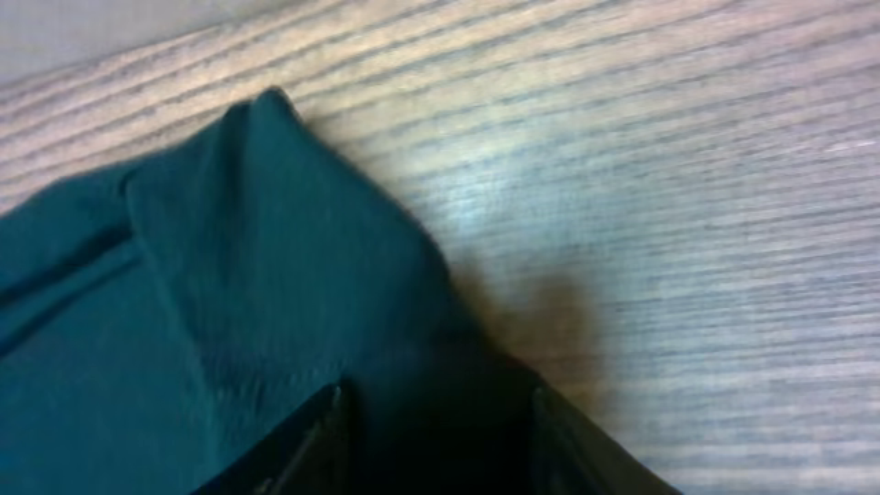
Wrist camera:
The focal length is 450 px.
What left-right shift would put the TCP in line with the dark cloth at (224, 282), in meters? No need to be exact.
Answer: Left 0.06 m
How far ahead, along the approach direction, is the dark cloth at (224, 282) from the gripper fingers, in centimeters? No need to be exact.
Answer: 3 cm
